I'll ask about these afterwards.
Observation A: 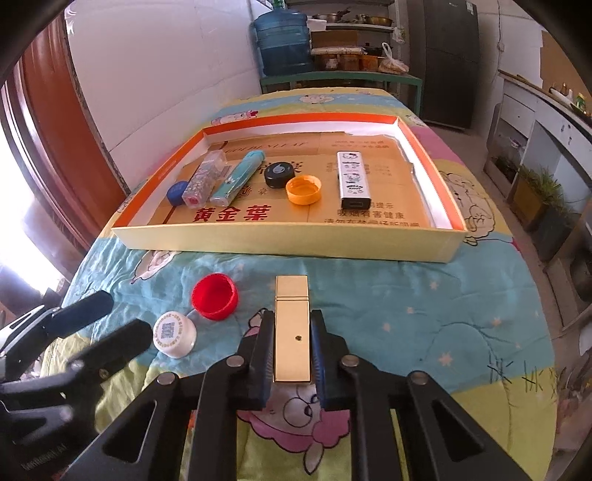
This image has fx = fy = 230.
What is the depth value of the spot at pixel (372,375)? 7.0 cm
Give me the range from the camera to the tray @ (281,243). 14.9 cm
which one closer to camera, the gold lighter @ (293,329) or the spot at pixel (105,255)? The gold lighter @ (293,329)
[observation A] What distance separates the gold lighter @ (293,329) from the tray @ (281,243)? 6.1 cm
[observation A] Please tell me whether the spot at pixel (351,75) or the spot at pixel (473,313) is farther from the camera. The spot at pixel (351,75)
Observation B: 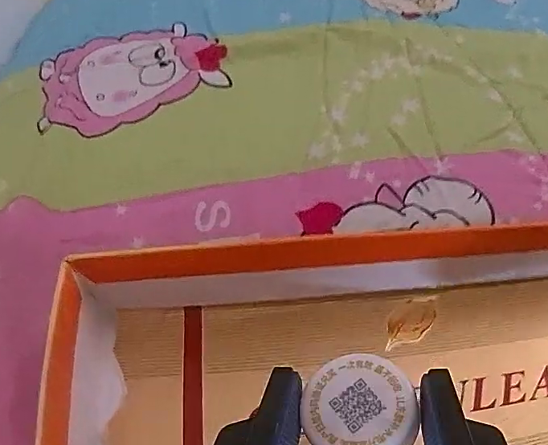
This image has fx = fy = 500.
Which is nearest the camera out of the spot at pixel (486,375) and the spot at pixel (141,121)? The spot at pixel (486,375)
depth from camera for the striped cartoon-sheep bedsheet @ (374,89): 24.8 cm
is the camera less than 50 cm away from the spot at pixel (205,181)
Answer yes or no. Yes
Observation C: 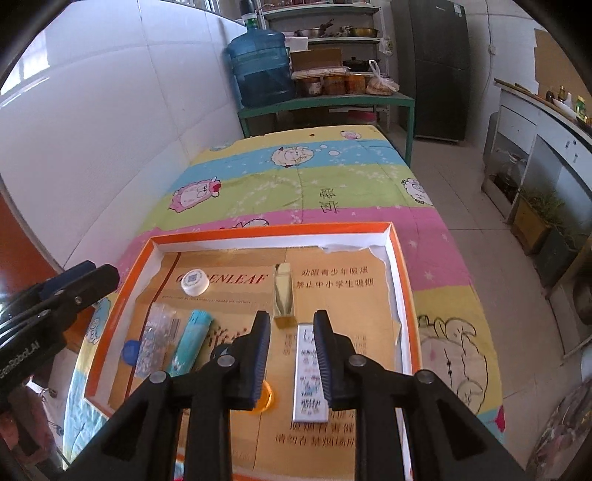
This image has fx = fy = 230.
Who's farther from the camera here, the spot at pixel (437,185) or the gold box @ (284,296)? The spot at pixel (437,185)
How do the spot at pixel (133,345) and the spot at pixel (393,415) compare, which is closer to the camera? The spot at pixel (393,415)
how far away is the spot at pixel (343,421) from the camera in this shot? 13.1 cm
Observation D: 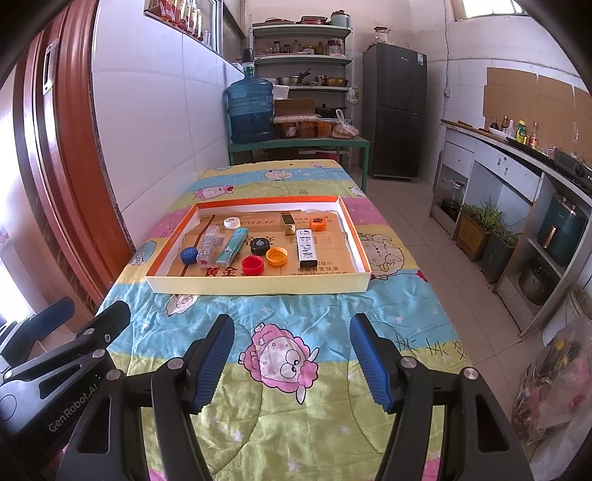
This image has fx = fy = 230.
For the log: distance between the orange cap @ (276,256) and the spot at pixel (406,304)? 19.2 cm
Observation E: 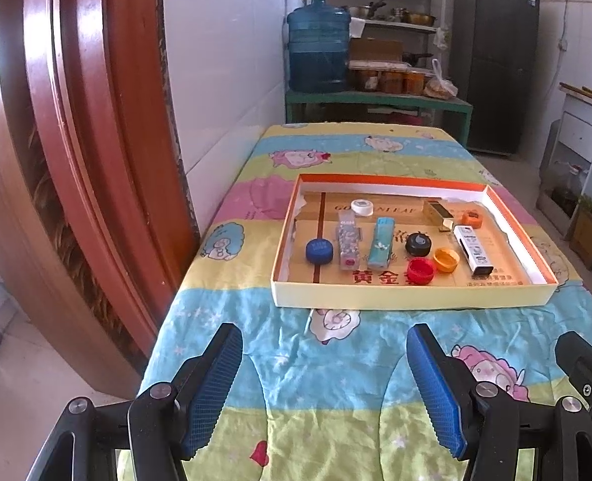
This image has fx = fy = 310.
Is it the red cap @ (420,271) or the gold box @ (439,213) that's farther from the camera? The gold box
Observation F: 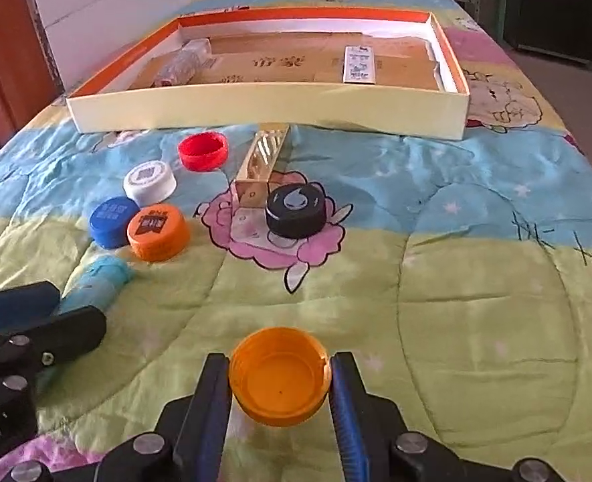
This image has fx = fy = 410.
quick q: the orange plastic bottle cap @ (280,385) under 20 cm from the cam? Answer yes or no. Yes
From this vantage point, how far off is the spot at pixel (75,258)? 19.9 cm
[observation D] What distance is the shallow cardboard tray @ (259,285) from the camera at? 26.7 cm
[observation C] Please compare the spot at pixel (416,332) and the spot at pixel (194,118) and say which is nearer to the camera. The spot at pixel (416,332)
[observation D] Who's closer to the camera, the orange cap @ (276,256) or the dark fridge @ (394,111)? The orange cap
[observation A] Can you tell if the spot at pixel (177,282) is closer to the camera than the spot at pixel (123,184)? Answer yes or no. Yes
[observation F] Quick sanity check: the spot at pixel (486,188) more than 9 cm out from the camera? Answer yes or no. Yes
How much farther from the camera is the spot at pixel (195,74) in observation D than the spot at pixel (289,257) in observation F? 40.1 cm
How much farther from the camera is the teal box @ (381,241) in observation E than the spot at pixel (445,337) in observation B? 17.8 cm
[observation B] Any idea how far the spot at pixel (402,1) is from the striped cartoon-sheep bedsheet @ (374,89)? 11.6 cm
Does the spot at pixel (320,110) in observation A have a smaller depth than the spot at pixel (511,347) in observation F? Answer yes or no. No
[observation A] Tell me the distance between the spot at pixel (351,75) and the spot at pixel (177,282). 114.8 cm
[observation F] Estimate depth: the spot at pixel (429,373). 14.1 cm
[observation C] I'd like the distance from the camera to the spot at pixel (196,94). 53.6 cm
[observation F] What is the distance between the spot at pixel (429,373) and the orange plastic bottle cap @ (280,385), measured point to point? 5.9 cm
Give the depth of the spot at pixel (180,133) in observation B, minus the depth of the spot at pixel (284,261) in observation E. -9.1 cm
